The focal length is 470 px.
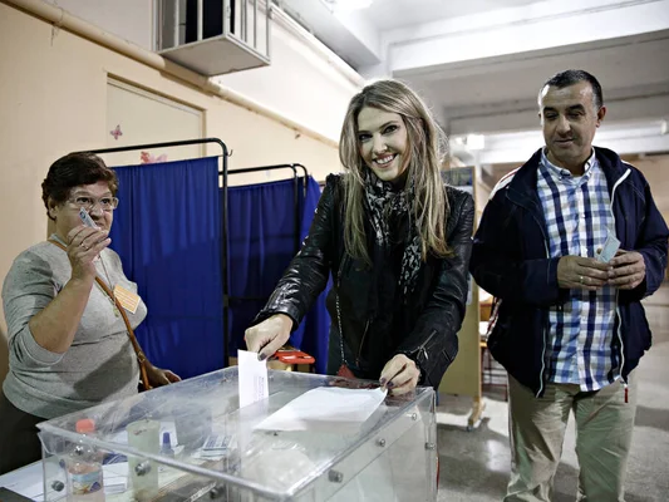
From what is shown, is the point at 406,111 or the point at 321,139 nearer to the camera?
the point at 406,111

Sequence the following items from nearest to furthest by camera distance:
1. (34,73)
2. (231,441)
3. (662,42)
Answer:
(231,441) < (34,73) < (662,42)

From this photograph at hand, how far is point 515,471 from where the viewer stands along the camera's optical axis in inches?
66.6

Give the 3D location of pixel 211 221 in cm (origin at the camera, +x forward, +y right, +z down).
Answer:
(226, -59, -14)

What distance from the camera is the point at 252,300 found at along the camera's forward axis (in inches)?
114

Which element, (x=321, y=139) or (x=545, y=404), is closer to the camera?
(x=545, y=404)

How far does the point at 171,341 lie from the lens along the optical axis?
2.35 metres

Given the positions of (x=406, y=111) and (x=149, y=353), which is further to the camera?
(x=149, y=353)

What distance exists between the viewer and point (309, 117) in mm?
4991

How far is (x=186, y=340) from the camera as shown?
2296 mm

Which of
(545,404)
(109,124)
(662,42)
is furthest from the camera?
(662,42)

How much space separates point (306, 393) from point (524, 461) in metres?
1.15

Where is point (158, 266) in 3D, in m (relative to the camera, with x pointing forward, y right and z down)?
(2.40, -0.90, 0.08)

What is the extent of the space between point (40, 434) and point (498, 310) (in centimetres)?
146

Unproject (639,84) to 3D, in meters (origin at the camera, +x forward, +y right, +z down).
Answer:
(7.10, 4.50, -2.46)

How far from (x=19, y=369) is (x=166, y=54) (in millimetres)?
2321

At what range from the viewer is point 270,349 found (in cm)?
101

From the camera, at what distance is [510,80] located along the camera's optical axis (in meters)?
6.83

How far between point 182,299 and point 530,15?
4436 mm

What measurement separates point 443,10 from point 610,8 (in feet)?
5.05

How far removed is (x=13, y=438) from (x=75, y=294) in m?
0.51

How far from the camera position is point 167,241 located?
237 cm

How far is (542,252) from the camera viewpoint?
1.64 metres
